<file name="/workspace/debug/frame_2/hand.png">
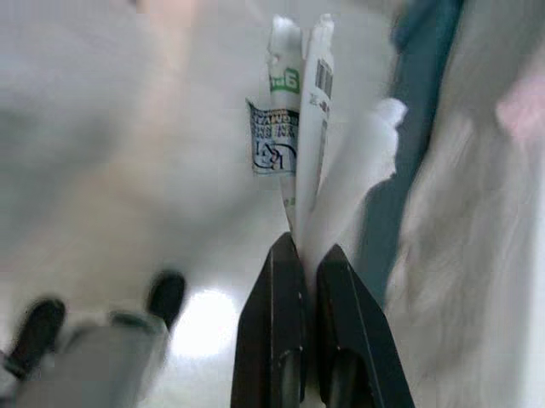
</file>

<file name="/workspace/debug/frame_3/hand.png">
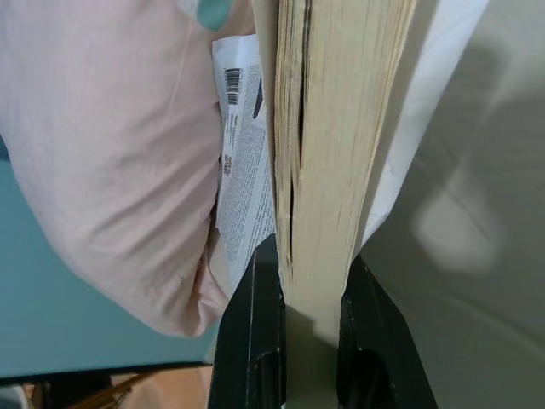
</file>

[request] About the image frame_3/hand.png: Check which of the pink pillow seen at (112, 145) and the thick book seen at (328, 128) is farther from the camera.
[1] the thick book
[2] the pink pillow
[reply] 2
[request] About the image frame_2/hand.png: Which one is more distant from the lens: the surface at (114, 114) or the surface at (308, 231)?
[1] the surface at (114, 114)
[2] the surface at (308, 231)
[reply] 1
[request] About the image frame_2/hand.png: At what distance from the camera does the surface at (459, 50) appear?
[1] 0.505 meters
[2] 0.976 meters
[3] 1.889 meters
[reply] 1
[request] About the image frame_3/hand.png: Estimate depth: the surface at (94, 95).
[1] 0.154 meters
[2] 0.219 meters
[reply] 2
